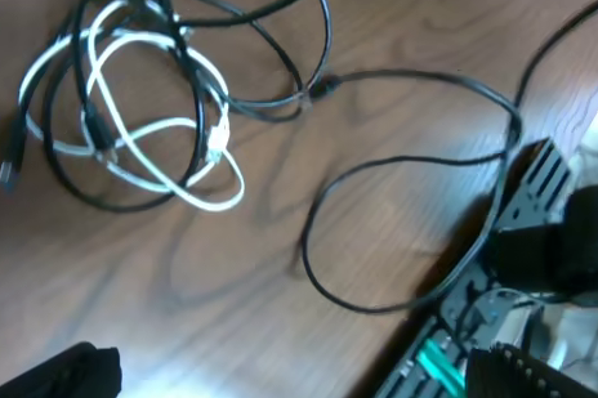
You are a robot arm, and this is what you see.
In the gripper's forward direction, the gap from the tips to the knot @ [117, 138] measures 21.0 cm.
The side-to-side move that centers the gripper on the knot @ [117, 138] is 12.1 cm to the left.
